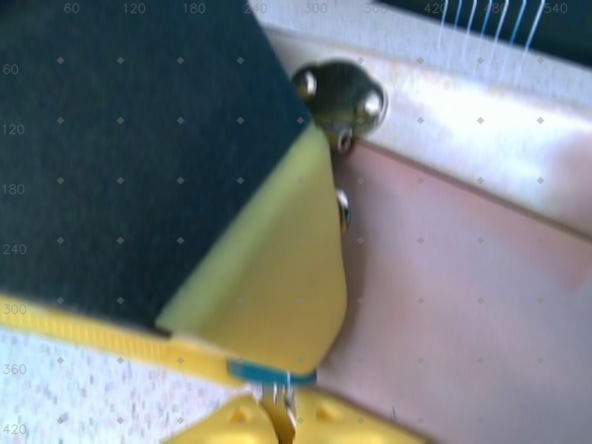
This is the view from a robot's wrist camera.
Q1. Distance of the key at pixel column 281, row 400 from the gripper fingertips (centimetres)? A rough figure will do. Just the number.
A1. 1

